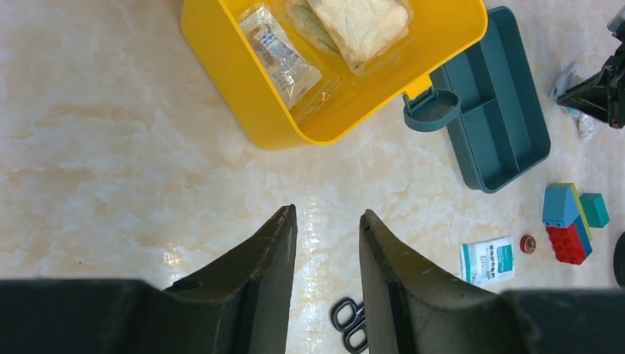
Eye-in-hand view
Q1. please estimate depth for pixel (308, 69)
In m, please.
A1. The camera is 0.34 meters from pixel (308, 69).

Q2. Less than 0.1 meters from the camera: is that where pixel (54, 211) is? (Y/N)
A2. N.

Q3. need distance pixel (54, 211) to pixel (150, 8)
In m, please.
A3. Looks like 0.19 meters.

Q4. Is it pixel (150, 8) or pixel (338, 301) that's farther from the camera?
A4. Pixel (338, 301) is further.

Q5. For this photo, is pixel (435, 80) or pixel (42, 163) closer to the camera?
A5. It's pixel (42, 163).

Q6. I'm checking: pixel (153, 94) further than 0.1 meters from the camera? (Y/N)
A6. Y.

